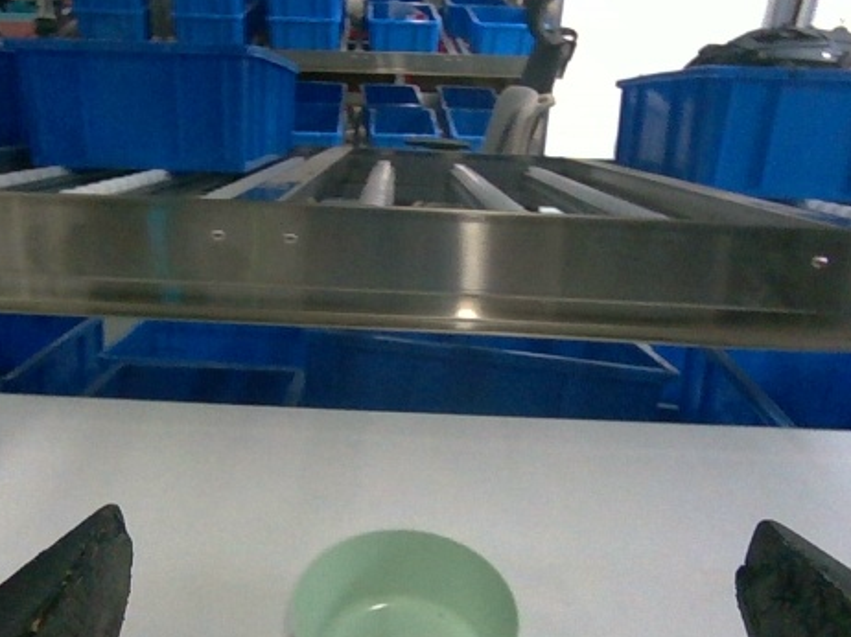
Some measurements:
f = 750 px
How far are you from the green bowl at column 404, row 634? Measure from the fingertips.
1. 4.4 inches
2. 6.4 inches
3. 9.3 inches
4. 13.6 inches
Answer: 4
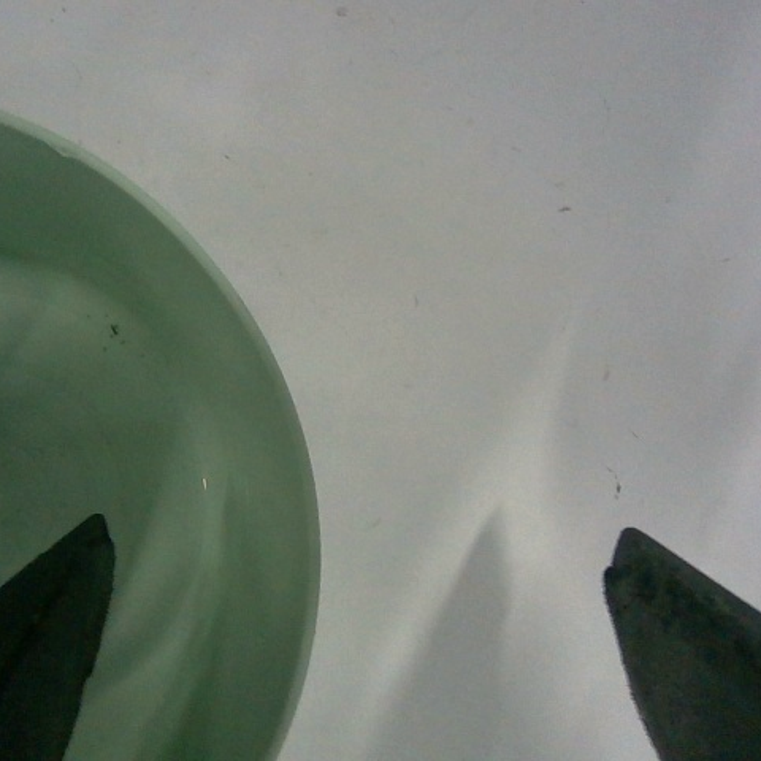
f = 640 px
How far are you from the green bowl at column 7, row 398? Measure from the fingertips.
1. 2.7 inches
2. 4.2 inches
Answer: 1
